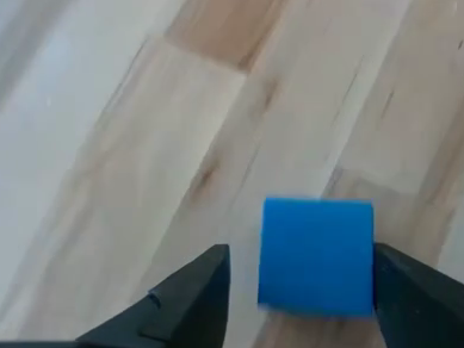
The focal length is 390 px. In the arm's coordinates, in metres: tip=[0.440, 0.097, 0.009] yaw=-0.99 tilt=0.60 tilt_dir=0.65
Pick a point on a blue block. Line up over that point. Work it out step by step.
Blue block: pixel (315, 269)
Where the gripper would land: (304, 264)
Offset right in the image ≈ 0.003 m
Offset up in the image ≈ -0.003 m
Image right, in the arm's axes = (cos(yaw), sin(yaw)) = (cos(-0.99), sin(-0.99)) = (0.549, -0.836)
Image up, in the arm's axes = (-sin(yaw), cos(yaw)) = (0.836, 0.549)
Move = offset right * image right + offset up * image up = 0.003 * (0.549, -0.836) + (-0.003) * (0.836, 0.549) = (-0.001, -0.004) m
Target = tip + move = (0.440, 0.097) + (-0.001, -0.004) = (0.439, 0.093) m
Length of the move = sqrt((-0.001)^2 + (-0.004)^2) = 0.004 m
Already lined up (within 0.02 m)? 0.004 < 0.02, so yes
